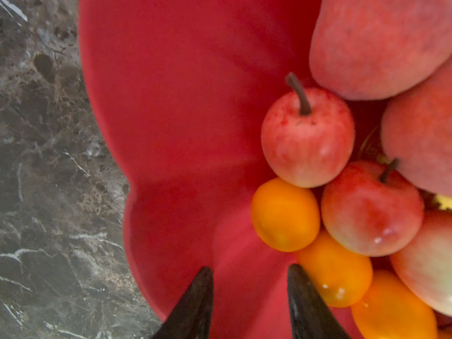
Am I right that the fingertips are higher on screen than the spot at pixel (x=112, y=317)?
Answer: Yes.
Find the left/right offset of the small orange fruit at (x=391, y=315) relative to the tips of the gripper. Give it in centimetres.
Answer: Approximately 6 centimetres right.
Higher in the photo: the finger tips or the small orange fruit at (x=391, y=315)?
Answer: In the photo, the finger tips appear higher than the small orange fruit at (x=391, y=315).
